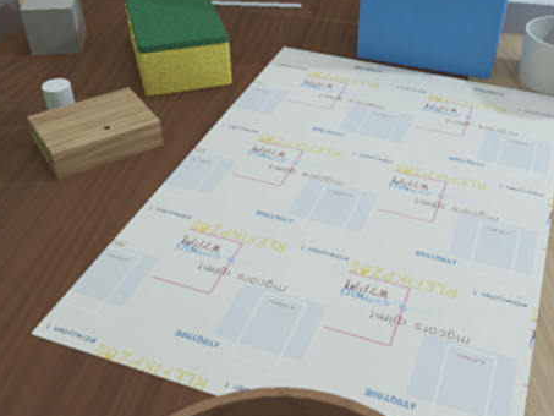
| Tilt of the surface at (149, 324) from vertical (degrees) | 90 degrees |
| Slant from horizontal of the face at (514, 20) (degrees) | 90 degrees |
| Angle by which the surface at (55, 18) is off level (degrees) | 90 degrees |
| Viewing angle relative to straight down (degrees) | 50 degrees |
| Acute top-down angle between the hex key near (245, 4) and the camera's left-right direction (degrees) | 5 degrees |
